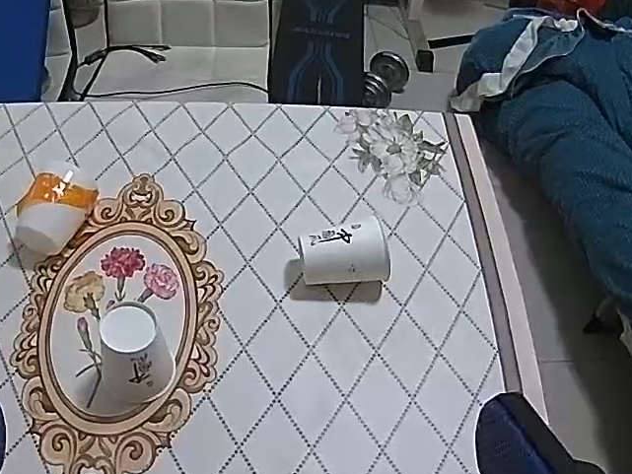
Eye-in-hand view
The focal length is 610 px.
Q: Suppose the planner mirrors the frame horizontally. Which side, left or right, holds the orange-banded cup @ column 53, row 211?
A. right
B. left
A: A
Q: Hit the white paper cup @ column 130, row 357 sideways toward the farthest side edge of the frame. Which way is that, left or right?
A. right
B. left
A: A
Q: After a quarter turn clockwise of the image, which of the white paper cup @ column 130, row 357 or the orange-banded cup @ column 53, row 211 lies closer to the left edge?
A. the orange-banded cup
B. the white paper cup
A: B
